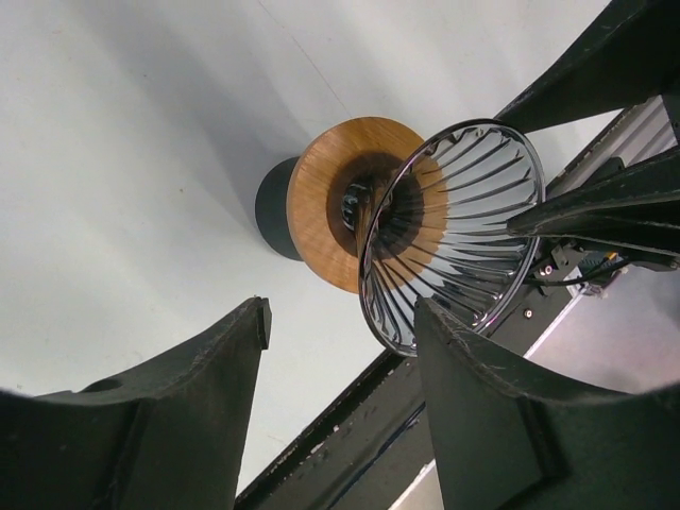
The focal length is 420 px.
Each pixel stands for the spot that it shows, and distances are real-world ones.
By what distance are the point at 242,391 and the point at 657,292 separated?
68.2 cm

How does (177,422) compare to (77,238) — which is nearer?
(177,422)

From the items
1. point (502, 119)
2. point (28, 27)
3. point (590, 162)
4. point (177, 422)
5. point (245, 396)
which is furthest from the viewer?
point (590, 162)

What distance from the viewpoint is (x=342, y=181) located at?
8.93 inches

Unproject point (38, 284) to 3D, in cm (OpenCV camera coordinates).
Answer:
(-21.6, 1.8, 29.2)

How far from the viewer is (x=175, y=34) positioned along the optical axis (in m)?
0.311

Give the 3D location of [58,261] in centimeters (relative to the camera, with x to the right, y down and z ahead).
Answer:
(-20.4, 0.3, 29.5)

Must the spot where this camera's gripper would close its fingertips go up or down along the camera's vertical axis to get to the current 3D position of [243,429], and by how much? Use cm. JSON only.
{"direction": "down", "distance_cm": 3.1}

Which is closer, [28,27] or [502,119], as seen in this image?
[502,119]

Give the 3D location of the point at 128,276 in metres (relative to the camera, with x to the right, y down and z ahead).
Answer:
(-0.164, 0.014, 0.315)

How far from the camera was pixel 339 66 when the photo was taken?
0.366 m

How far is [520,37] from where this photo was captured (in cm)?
44.6

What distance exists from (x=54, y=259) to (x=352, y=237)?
22.1 centimetres

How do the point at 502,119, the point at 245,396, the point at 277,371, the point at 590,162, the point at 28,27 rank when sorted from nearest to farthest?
the point at 245,396, the point at 502,119, the point at 28,27, the point at 277,371, the point at 590,162

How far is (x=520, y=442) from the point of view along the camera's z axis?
0.206 feet

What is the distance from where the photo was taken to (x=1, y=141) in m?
0.275

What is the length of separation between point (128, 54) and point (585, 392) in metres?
0.349

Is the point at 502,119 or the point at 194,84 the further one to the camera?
the point at 194,84

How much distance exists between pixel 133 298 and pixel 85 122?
0.431 ft

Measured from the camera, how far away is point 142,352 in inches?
12.78

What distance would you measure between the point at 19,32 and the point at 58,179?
96mm

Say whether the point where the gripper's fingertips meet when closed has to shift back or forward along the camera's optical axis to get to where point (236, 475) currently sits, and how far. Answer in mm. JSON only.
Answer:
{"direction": "back", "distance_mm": 36}

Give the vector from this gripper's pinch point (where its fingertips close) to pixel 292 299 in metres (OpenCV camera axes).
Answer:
(-0.044, 0.019, 0.222)

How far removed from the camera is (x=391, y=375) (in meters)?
0.423

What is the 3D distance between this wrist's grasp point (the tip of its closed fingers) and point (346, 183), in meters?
0.098

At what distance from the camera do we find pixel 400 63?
390mm
